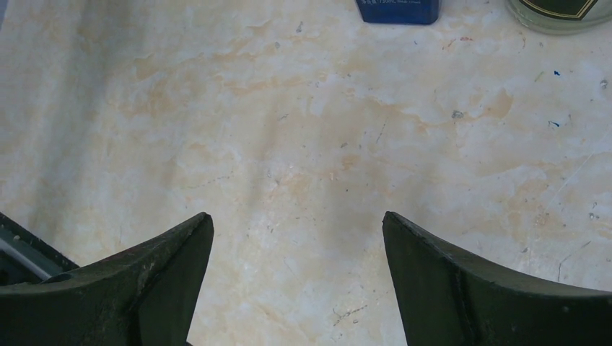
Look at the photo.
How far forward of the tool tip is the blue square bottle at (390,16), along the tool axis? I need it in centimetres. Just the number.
16.5
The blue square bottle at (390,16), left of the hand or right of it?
right
